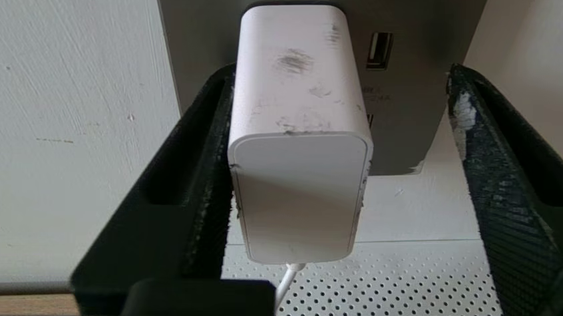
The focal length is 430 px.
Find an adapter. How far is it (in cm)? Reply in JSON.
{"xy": [297, 129], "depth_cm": 8.1}
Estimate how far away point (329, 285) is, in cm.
20.5
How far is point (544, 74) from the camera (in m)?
0.152
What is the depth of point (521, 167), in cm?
8.4
